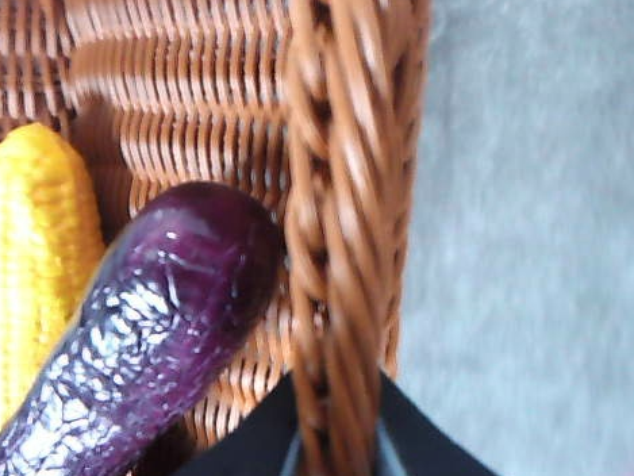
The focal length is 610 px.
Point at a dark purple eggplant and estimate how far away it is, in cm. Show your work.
Location: (142, 337)
Opposite edges: (70, 326), (194, 403)
Apparent size = sqrt((194 - 70)^2 + (403 - 326)^2) = 146 px
Physical size: about 3.4 cm
Depth = focal length * physical size / apparent size = 610 * 3.4 / 146 = 14.2 cm
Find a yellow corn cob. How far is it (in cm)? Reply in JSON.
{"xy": [27, 257], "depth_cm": 18.3}
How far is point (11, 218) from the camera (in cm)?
18.1
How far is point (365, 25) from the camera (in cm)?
8.4
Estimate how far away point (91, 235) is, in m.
0.195
